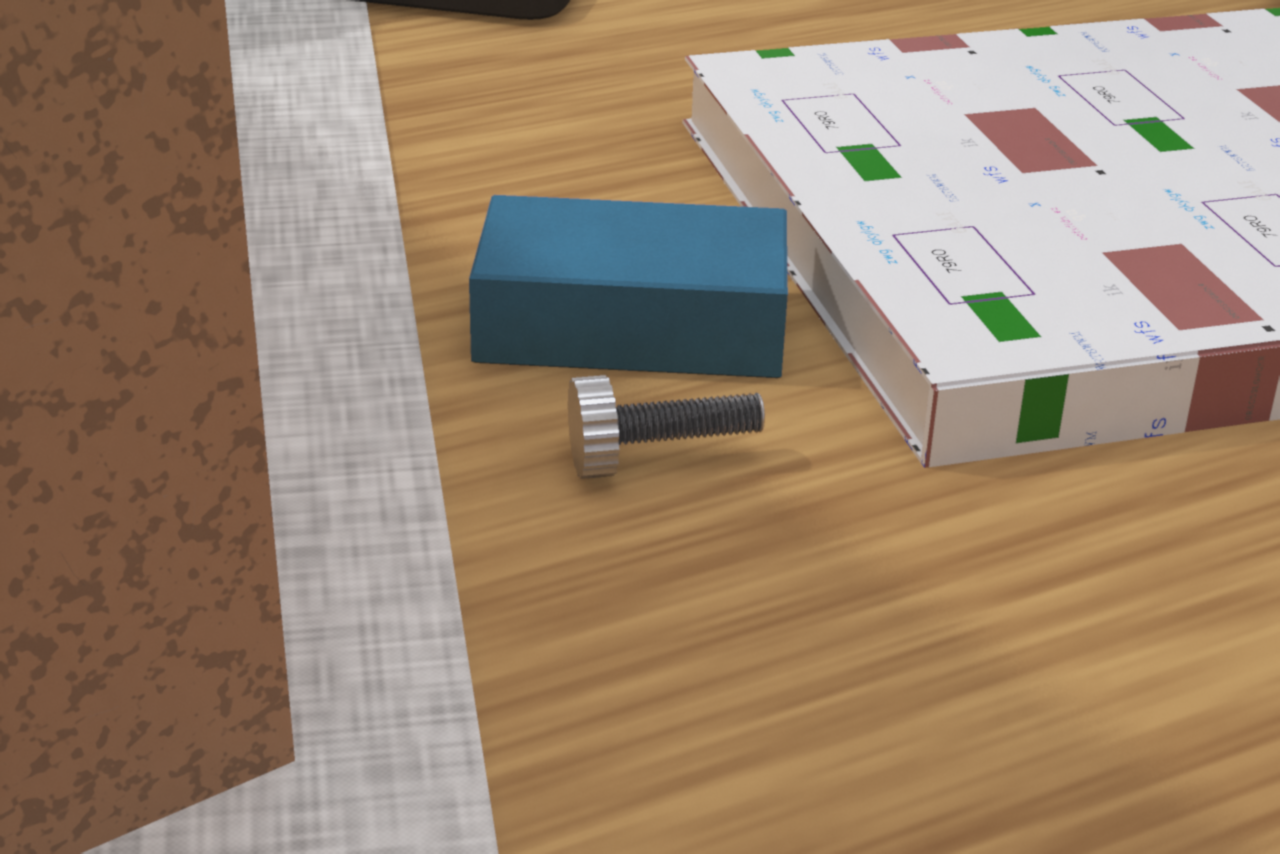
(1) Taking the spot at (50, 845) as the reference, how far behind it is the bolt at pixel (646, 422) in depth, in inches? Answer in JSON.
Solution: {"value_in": 3.5}
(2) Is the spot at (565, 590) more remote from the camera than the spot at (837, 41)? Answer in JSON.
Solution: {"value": false}
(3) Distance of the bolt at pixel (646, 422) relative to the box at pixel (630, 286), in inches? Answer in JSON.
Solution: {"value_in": 1.5}
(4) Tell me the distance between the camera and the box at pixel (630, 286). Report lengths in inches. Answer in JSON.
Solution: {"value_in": 15.7}
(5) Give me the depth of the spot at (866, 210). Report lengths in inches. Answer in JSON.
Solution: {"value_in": 17.2}
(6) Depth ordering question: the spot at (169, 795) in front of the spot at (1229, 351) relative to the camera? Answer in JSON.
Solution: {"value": true}
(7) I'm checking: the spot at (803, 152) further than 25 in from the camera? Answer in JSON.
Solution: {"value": false}
